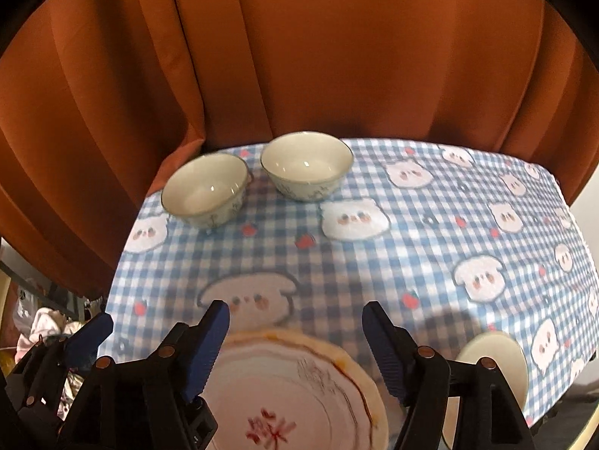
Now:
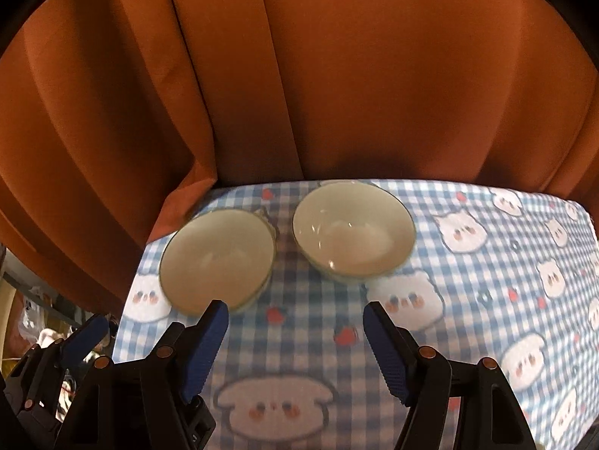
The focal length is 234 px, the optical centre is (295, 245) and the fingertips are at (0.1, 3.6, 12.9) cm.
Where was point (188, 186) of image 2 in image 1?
[181, 147]
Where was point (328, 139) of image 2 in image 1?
[291, 107]
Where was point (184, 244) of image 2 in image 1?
[181, 180]
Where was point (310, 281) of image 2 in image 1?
[277, 205]
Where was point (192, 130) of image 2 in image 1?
[188, 100]
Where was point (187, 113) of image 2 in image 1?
[185, 87]
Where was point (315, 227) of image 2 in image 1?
[278, 163]
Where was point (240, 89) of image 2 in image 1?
[224, 71]
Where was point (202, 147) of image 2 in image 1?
[195, 113]
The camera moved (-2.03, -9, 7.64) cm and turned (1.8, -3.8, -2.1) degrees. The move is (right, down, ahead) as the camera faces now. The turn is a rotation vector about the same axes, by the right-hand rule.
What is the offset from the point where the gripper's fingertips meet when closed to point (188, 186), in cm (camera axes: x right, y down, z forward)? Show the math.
Match in image 1: (181, 147)
Lens distortion: too large to triangulate
Depth: about 30.7 cm
Right of the camera: about -15.5 cm
Down from the camera: about -8.5 cm
Offset = (right, down, depth) - fingertips = (-15.5, -8.5, 30.7) - (0.1, 3.6, 12.9) = (-15.6, -12.1, 17.8) cm
If I closed now, would that point be between the fingertips? no
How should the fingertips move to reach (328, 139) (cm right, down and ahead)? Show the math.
Match in image 1: (291, 107)
Lens distortion: too large to triangulate
Depth: about 30.5 cm
Right of the camera: about 4.6 cm
Down from the camera: about -14.9 cm
Offset = (right, down, depth) - fingertips = (4.6, -14.9, 30.5) - (0.1, 3.6, 12.9) = (4.5, -18.5, 17.6) cm
If I closed now, would that point be between the fingertips? no
